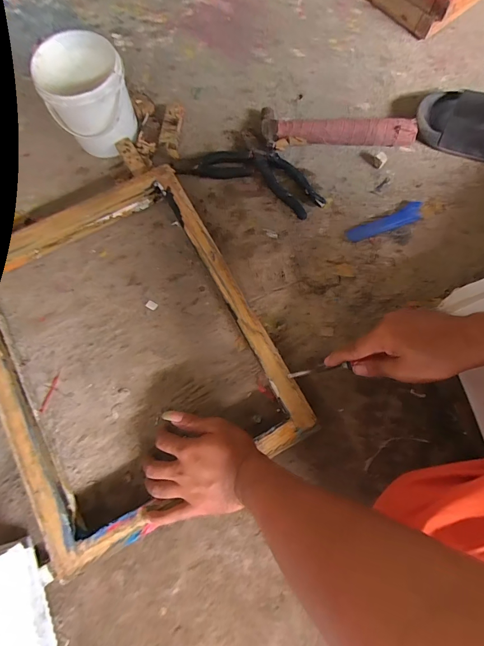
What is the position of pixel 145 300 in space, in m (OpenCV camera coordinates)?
(-0.150, -0.036, 0.520)

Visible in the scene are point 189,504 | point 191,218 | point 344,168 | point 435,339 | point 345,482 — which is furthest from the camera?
point 344,168

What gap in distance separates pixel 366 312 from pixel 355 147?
29.9cm

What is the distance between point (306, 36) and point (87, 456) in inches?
32.39

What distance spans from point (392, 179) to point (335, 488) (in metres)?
0.497

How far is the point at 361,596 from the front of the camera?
0.170 m

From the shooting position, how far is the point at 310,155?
0.580m

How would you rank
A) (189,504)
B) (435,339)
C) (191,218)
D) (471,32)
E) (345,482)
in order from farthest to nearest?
(471,32) → (191,218) → (345,482) → (189,504) → (435,339)

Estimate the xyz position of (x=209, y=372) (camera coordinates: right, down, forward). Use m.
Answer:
(-0.047, 0.072, 0.487)

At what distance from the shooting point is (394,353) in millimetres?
368

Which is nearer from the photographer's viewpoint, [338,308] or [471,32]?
[338,308]

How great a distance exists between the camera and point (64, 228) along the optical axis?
49.8 cm

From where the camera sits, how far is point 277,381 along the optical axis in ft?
1.465

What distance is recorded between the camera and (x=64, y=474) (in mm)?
446

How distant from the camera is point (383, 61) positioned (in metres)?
0.622

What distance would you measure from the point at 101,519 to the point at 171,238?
411mm

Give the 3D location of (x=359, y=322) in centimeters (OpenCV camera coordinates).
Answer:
(17.7, -0.1, 50.1)

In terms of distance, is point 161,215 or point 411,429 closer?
point 411,429

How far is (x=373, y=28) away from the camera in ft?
2.123

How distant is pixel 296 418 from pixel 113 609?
1.053ft

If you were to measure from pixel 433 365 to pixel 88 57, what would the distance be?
0.633 meters

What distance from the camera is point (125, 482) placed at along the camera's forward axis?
44.7 cm

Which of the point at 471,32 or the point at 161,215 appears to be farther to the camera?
the point at 471,32
